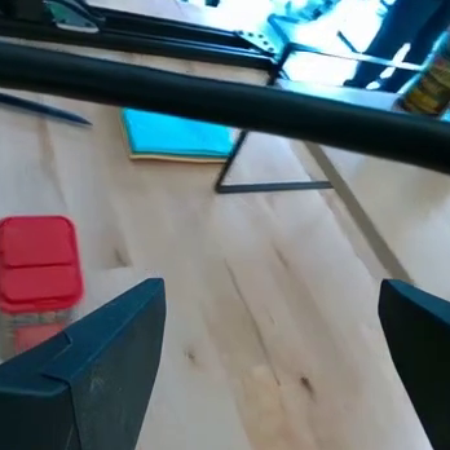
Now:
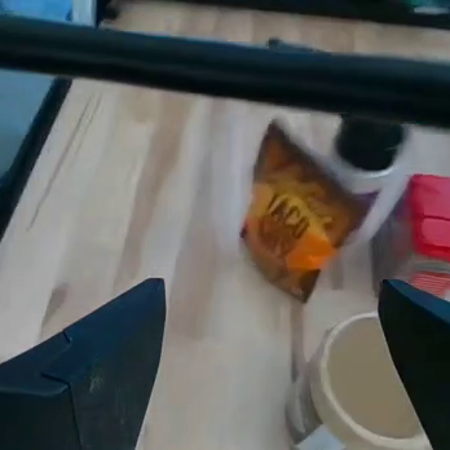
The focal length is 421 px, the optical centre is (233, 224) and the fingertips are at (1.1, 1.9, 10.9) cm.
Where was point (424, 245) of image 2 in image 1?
[9, 301]
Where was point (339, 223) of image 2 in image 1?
out of view
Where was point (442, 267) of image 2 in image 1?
[38, 318]
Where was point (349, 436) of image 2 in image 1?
out of view
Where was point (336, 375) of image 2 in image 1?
out of view
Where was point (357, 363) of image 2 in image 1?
out of view
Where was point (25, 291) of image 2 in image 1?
out of view
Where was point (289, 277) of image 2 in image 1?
out of view
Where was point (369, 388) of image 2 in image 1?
out of view
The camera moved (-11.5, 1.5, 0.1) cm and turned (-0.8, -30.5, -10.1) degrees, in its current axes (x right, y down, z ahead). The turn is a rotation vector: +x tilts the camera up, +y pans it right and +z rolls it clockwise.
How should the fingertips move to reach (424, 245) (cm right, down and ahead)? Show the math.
In image 1: (9, 301)
Lens distortion: small
With the camera's turn undone = (9, 301) rotated by (0.8, 30.5, 10.1) degrees = (242, 269)
Disparity in x = 242 - 424 = -182 px
Pixels from centre = 242 - 233 = 9 px
Depth = (focal length · move right - pixels from centre · move ahead) / disparity = (421 · (-11.5) - 9 · 0.1) / (-182) = (-4841.5 - 0.9) / (-182) = -4842.4 / (-182) = 26.6 cm
Right of the camera = (x - centre x) · depth / focal length = (424 - 233) · 26.6 / 421 = 12.1 cm
Down from the camera = (y - centre y) · depth / focal length = (245 - 224) · 26.6 / 421 = 1.3 cm
Offset = (right, down, depth) - fingertips = (12.1, 1.3, 26.6) - (1.1, 1.9, 10.9) = (11.0, -0.6, 15.7) cm
Is that point where the fingertips would close? no
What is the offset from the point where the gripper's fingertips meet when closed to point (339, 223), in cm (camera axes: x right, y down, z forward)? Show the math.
In image 1: out of view, so can't triangulate
Depth ≈ 23.8 cm
Right of the camera = (x - centre x) · depth / focal length = (339 - 233) · 23.8 / 421 = 6.0 cm
Down from the camera = (y - centre y) · depth / focal length = (223 - 224) · 23.8 / 421 = -0.1 cm
Offset = (right, down, depth) - fingertips = (6.0, -0.1, 23.8) - (1.1, 1.9, 10.9) = (4.9, -2.0, 12.9) cm
Is that point where the fingertips would close? no
